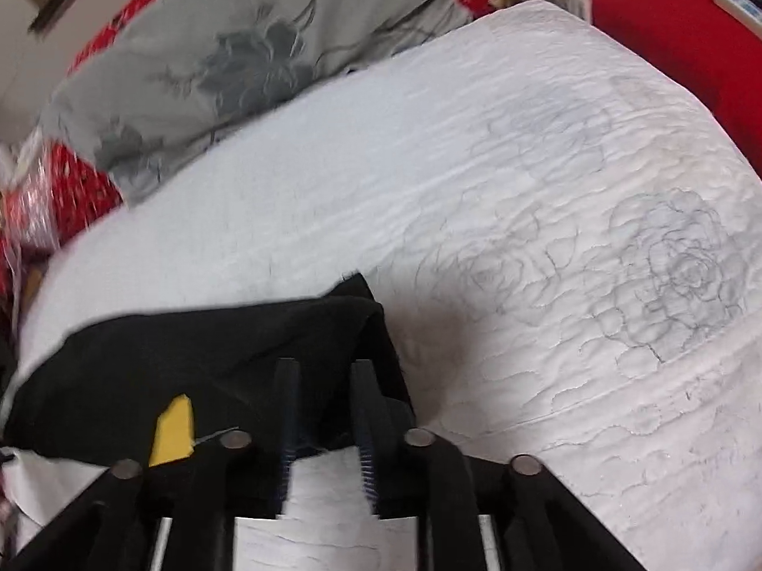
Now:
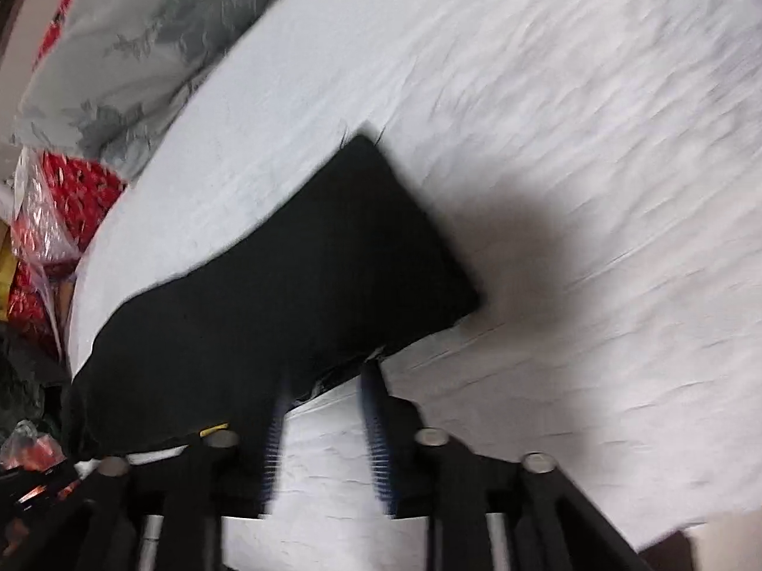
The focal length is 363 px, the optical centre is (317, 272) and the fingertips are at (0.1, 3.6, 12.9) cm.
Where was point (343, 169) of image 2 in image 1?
[338, 295]
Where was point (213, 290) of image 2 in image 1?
[196, 340]
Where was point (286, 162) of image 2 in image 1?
[285, 261]
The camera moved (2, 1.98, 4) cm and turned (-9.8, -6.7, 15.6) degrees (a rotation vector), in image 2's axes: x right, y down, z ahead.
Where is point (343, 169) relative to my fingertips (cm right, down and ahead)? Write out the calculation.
Same point in image 1: (338, 295)
Lens distortion: too large to triangulate
Depth by eye ≈ 18.2 cm
Right of the camera = (x - centre x) * depth / focal length = (343 - 317) * 18.2 / 363 = 1.3 cm
Down from the camera = (y - centre y) * depth / focal length = (169 - 272) * 18.2 / 363 = -5.2 cm
From the fingertips = (right, down, depth) - fingertips = (1.3, -5.2, 18.2) - (0.1, 3.6, 12.9) = (1.2, -8.8, 5.3) cm
Between the fingers? no
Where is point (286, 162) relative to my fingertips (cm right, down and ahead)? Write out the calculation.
Same point in image 1: (285, 261)
Lens distortion: too large to triangulate
Depth by eye ≈ 22.1 cm
Right of the camera ≈ -1.9 cm
Down from the camera ≈ -6.9 cm
From the fingertips = (right, down, depth) - fingertips = (-1.9, -6.9, 22.1) - (0.1, 3.6, 12.9) = (-2.0, -10.5, 9.2) cm
Between the fingers? no
